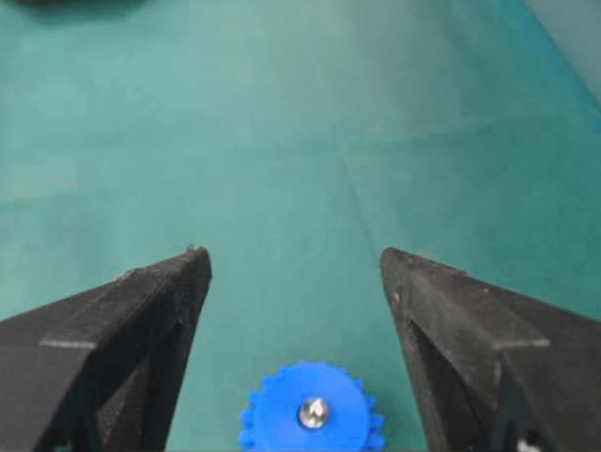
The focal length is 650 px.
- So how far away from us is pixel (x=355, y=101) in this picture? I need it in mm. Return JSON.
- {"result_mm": 450}
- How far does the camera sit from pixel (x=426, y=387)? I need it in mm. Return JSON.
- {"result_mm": 129}
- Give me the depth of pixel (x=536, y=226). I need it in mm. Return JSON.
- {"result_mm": 390}
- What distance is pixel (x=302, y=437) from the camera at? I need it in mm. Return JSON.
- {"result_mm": 267}
